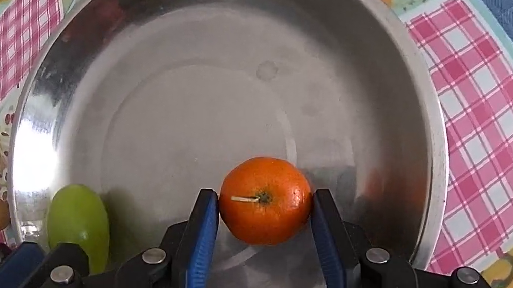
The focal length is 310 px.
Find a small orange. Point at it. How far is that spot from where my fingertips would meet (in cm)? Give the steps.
Where the fingertips would meet: at (264, 204), depth ≈ 12.9 cm
Small orange: at (266, 207), depth ≈ 11.1 cm
Ahead = object depth - fingertip depth = 11.1 - 12.9 = -1.8 cm
Right of the fingertips ≈ 0.1 cm
Down from the fingertips ≈ -0.4 cm
Distance = √(ahead² + right² + down²) = √((-1.8)² + 0.1² + (-0.4)²) = 1.8 cm
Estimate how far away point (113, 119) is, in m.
0.17
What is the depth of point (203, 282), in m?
0.08
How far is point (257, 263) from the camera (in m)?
0.14
